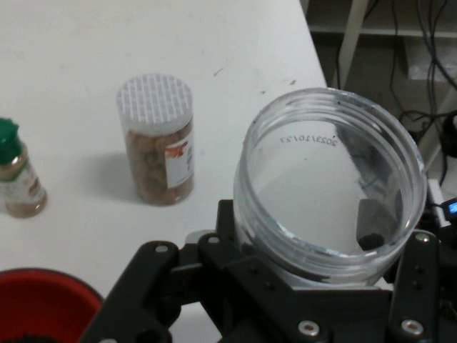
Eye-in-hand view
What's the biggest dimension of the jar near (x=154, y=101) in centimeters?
12.8 cm
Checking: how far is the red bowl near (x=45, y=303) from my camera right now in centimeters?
32.8 cm
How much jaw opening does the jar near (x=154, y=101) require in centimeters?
6.1 cm
